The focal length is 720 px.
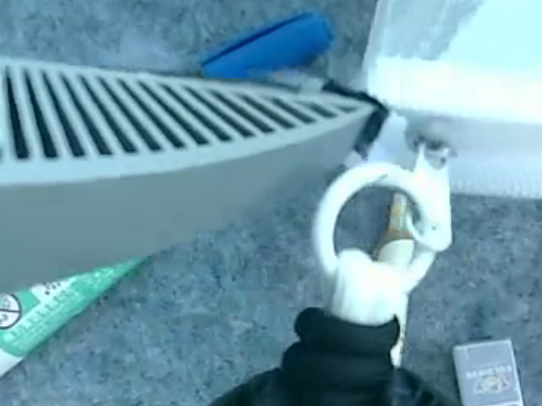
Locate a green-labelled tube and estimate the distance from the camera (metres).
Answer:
(16, 328), 0.209 metres

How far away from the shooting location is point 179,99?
0.110 m

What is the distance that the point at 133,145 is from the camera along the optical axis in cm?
9.7

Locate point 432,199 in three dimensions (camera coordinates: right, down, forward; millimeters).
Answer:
(30, -1, 130)

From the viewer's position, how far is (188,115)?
107mm

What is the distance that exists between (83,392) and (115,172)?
0.487ft

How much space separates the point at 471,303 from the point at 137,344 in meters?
0.101

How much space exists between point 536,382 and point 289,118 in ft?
0.430

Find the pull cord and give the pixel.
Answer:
[340, 351]

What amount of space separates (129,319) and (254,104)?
12.6 centimetres

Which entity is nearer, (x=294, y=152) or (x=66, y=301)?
(x=294, y=152)

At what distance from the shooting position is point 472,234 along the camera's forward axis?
0.693 ft

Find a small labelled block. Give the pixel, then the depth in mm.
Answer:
(493, 394), 188 mm

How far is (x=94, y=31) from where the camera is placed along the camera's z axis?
236 millimetres

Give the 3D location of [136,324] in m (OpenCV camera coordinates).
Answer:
(-0.040, 0.037, 0.223)

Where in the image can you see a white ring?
[383,210]

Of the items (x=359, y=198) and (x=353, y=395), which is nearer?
(x=353, y=395)

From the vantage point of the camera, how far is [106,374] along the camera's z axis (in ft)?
0.725

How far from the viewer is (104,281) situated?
21.2 cm

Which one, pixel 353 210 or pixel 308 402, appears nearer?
pixel 308 402

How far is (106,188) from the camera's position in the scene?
0.091 meters
